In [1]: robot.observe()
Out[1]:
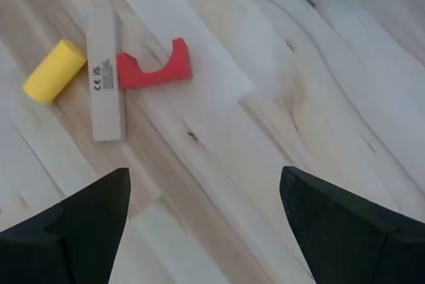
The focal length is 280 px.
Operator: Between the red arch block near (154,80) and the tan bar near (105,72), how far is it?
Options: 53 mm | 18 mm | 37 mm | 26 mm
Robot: 53 mm
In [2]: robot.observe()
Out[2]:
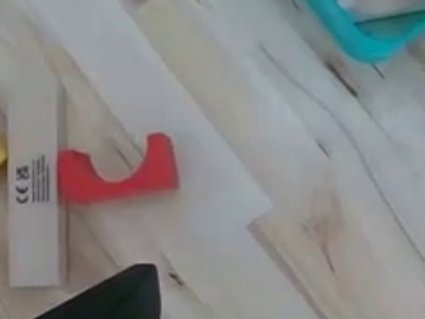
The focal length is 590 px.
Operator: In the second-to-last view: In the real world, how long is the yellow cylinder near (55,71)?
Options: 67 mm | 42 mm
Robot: 67 mm
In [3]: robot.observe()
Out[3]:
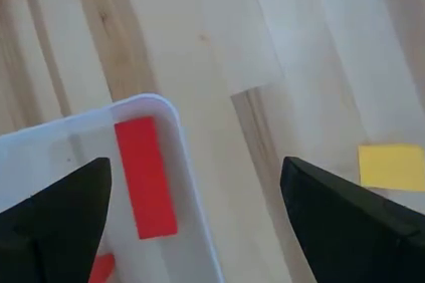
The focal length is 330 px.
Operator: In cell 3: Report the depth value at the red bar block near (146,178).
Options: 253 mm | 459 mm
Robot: 253 mm
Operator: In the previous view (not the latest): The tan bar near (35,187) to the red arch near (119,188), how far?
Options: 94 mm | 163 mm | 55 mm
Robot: 55 mm
